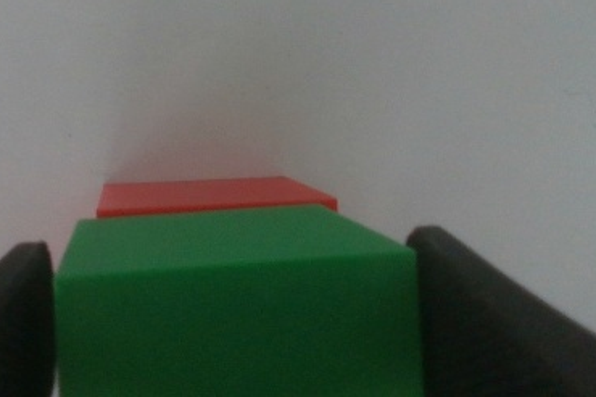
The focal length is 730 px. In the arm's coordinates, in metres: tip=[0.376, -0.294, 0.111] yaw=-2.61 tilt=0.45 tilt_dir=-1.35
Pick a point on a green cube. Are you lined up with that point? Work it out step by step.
Green cube: at (235, 310)
Where the gripper would land: (245, 285)
Gap right in the picture ≈ -0.004 m
Gap up in the picture ≈ -0.001 m
Picture right, in the arm's axes = (cos(yaw), sin(yaw)) = (cos(-2.61), sin(-2.61)) = (-0.862, -0.507)
Picture up, in the arm's axes = (-sin(yaw), cos(yaw)) = (0.507, -0.862)
Move = gap right × picture right + gap up × picture up = -0.004 × (-0.862, -0.507) + (-0.001) × (0.507, -0.862) = (0.003, 0.003) m
New position = tip + move = (0.376, -0.294) + (0.003, 0.003) = (0.379, -0.291) m
Length of the move = √(0.003² + 0.003²) = 0.004 m
Lined up (within 0.02 m)? 0.004 < 0.02, so yes
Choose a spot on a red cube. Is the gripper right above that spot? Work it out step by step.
Red cube: at (215, 199)
Where the gripper would land: (245, 285)
Gap right in the picture ≈ 0.003 m
Gap up in the picture ≈ 0.009 m
Picture right, in the arm's axes = (cos(yaw), sin(yaw)) = (cos(-2.61), sin(-2.61)) = (-0.862, -0.507)
Picture up, in the arm's axes = (-sin(yaw), cos(yaw)) = (0.507, -0.862)
Move = gap right × picture right + gap up × picture up = 0.003 × (-0.862, -0.507) + 0.009 × (0.507, -0.862) = (0.002, -0.009) m
New position = tip + move = (0.376, -0.294) + (0.002, -0.009) = (0.378, -0.303) m
Length of the move = √(0.002² + (-0.009)²) = 0.009 m
Lined up (within 0.02 m)? 0.009 < 0.02, so yes
